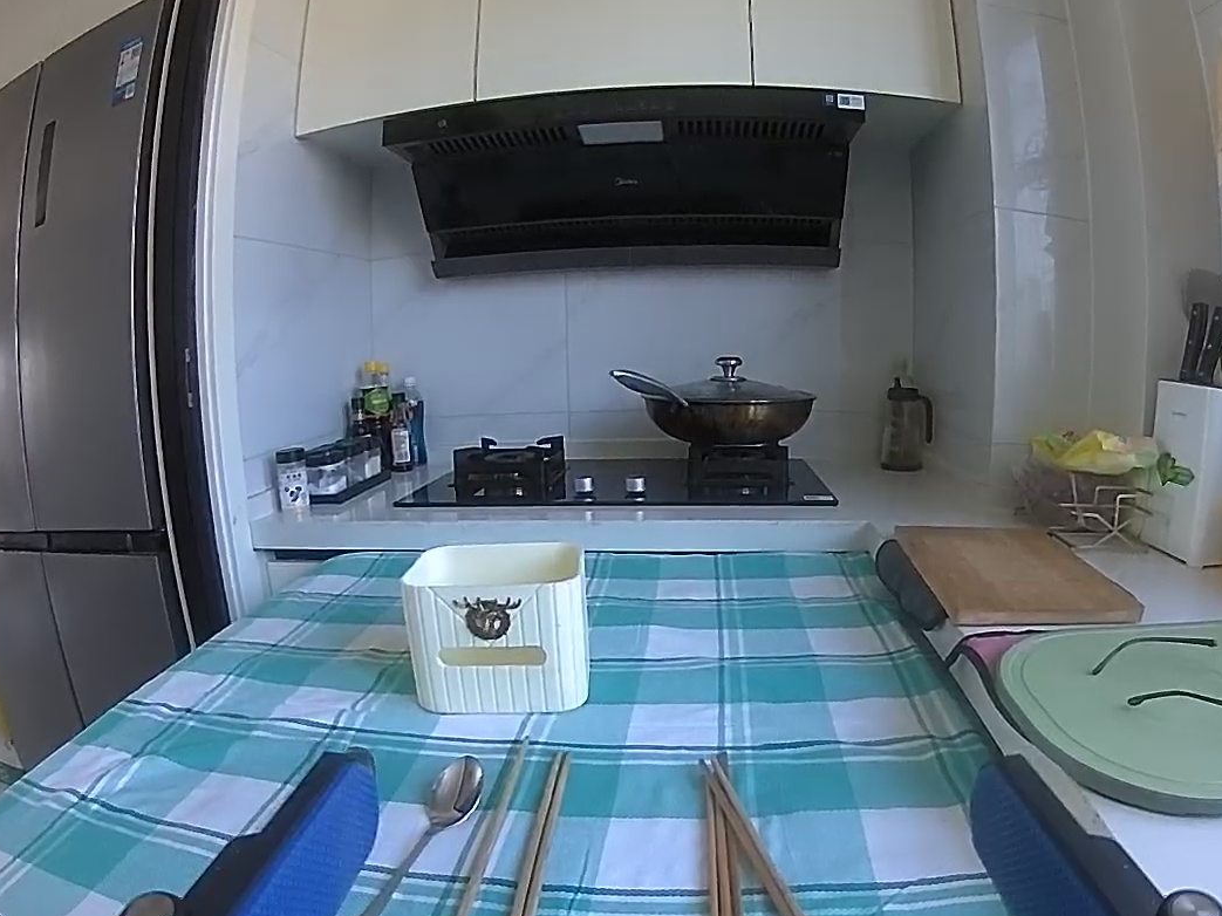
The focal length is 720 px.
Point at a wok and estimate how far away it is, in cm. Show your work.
Position in the image: (712, 412)
Opposite edges: (645, 405), (815, 396)
Apparent span = √((815 - 645)² + (405 - 396)²) = 170 px
True span ≈ 29.9 cm
Distance from the camera = focal length × true span / apparent span = 720 × 29.9 / 170 = 126.6 cm
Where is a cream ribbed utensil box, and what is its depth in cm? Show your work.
Position in the image: (491, 619)
Opposite edges: (408, 633), (586, 623)
Apparent span = √((586 - 408)² + (633 - 623)²) = 178 px
True span ≈ 15.8 cm
Distance from the camera = focal length × true span / apparent span = 720 × 15.8 / 178 = 63.9 cm
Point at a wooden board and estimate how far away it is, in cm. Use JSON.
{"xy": [1018, 575], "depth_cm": 71.9}
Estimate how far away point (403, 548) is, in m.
1.086
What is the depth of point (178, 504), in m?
1.014
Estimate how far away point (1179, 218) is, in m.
0.805
